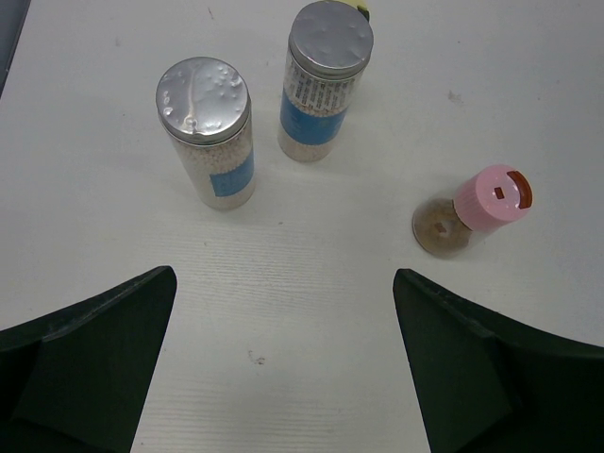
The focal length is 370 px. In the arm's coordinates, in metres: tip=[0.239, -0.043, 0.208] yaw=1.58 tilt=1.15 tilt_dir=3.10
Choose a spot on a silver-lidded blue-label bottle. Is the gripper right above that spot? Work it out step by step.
Silver-lidded blue-label bottle: pixel (330, 46)
Spot straight below the gripper: (269, 308)
Error right in the image ~ 0.032 m
Error up in the image ~ 0.161 m
Image right, in the arm's axes = (cos(yaw), sin(yaw)) = (cos(1.58), sin(1.58)) = (-0.009, 1.000)
Image up, in the arm's axes = (-sin(yaw), cos(yaw)) = (-1.000, -0.009)
Move = error right * image right + error up * image up = 0.032 * (-0.009, 1.000) + 0.161 * (-1.000, -0.009) = (-0.161, 0.031) m
Target = tip + move = (0.239, -0.043) + (-0.161, 0.031) = (0.078, -0.012) m
Length of the move = sqrt((-0.161)**2 + 0.031**2) = 0.164 m
Lined up (within 0.02 m)? 0.164 >= 0.02, so no
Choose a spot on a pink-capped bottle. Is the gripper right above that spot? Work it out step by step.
Pink-capped bottle: pixel (495, 198)
Spot straight below the gripper: (269, 308)
Error right in the image ~ 0.165 m
Error up in the image ~ 0.074 m
Image right, in the arm's axes = (cos(yaw), sin(yaw)) = (cos(1.58), sin(1.58)) = (-0.009, 1.000)
Image up, in the arm's axes = (-sin(yaw), cos(yaw)) = (-1.000, -0.009)
Move = error right * image right + error up * image up = 0.165 * (-0.009, 1.000) + 0.074 * (-1.000, -0.009) = (-0.075, 0.164) m
Target = tip + move = (0.239, -0.043) + (-0.075, 0.164) = (0.164, 0.121) m
Length of the move = sqrt((-0.075)**2 + 0.164**2) = 0.180 m
Lined up (within 0.02 m)? 0.180 >= 0.02, so no
